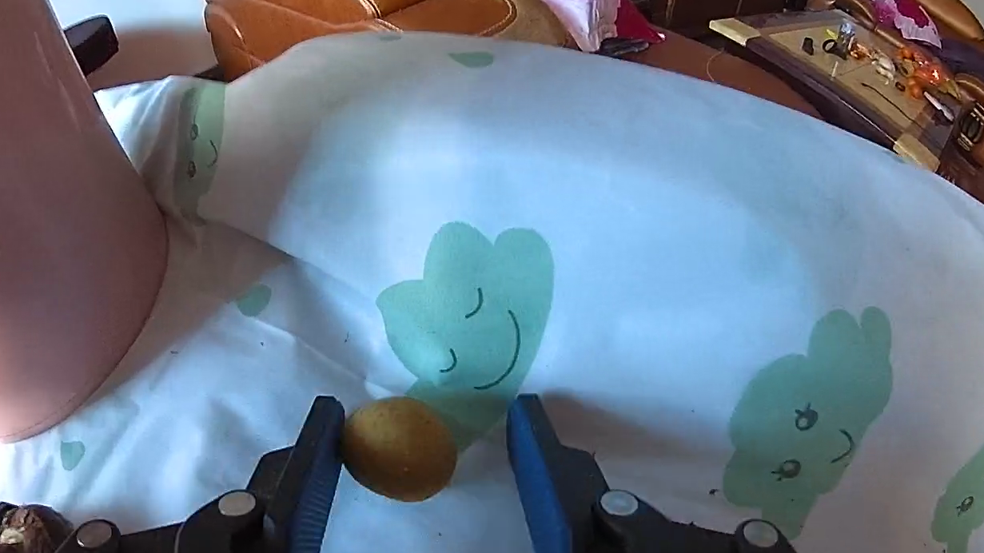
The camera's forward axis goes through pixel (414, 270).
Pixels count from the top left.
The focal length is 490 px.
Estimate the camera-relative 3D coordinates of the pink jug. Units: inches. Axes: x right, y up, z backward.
(-4.4, 0.4, -4.6)
